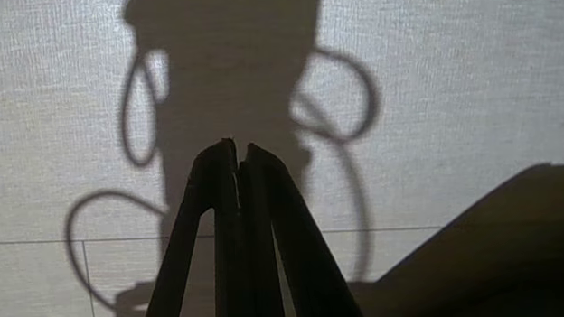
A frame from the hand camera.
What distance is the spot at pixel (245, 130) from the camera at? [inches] 17.7 in
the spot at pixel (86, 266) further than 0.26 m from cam Yes
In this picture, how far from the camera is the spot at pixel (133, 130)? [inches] 17.3 in
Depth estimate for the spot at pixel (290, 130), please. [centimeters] 45.4 cm
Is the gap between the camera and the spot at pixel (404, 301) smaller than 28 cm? No
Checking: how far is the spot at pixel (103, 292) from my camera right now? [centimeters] 48.4 cm
